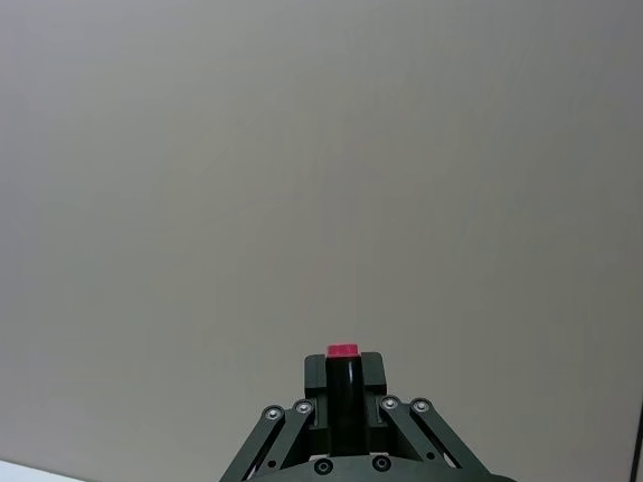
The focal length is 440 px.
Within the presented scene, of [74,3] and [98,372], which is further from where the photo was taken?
[98,372]

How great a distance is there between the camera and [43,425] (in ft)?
1.572

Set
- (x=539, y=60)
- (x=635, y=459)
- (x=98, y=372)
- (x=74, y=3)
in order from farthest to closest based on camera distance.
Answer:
1. (x=98, y=372)
2. (x=74, y=3)
3. (x=635, y=459)
4. (x=539, y=60)

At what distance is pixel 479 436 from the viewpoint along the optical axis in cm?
32.9

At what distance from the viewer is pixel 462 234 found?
11.84 inches

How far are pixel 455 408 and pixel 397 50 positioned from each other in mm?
261

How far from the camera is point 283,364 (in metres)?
0.372

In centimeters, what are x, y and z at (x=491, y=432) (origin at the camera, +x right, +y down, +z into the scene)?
(12.7, 14.3, 32.5)

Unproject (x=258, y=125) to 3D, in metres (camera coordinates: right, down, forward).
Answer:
(-0.047, -0.087, 0.331)

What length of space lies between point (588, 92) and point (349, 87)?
0.149 metres

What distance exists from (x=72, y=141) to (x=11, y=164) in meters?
0.073

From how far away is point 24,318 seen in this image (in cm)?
44.6

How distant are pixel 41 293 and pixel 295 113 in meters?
0.311

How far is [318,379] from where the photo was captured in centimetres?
14.9

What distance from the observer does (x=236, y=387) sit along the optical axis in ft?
1.290

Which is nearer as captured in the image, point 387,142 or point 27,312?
point 387,142

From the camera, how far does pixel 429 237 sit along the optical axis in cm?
30.8

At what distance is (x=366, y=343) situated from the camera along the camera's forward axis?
13.50 inches

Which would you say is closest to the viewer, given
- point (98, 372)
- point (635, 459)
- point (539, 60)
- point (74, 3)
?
point (539, 60)

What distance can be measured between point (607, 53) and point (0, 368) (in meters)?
0.609

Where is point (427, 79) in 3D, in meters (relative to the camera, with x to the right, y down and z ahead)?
(0.070, -0.106, 0.286)

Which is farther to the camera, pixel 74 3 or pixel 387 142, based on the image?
pixel 74 3

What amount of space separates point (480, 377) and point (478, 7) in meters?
0.251
